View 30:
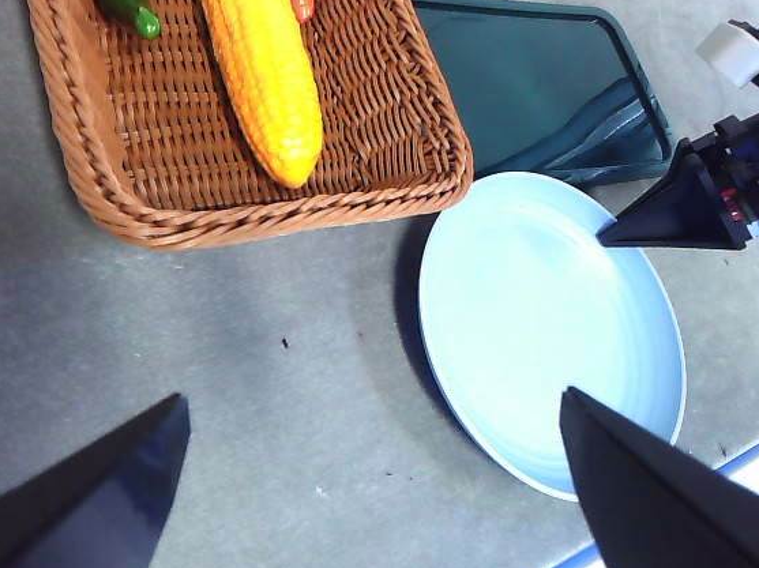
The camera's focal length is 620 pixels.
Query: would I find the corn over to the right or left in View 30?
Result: left
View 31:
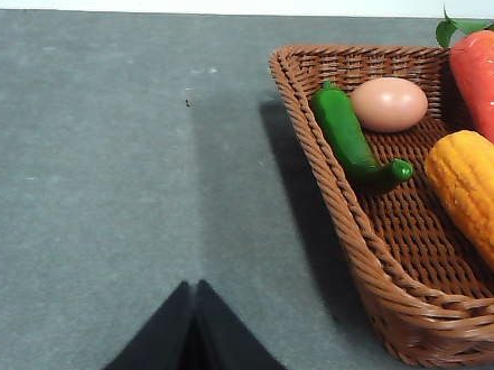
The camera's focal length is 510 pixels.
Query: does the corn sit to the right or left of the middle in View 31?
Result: right
